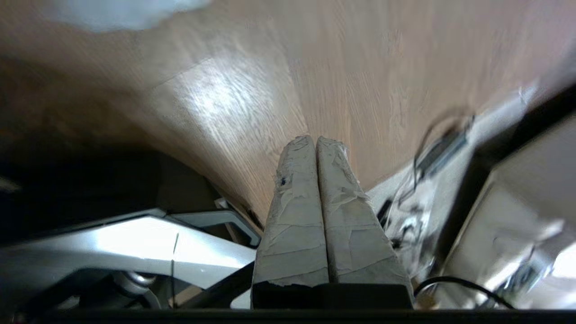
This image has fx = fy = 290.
In this image, the depth of the spot at <447, 36> is roughly 80 cm.
Judging by eye, the spot at <264, 141> is 73 cm from the camera.
The spot at <360, 51> has a depth from the camera of 69 cm.
In camera coordinates, the spot at <100, 69> has a depth of 45 cm.
Judging by eye, the spot at <320, 126> is 78 cm from the camera.
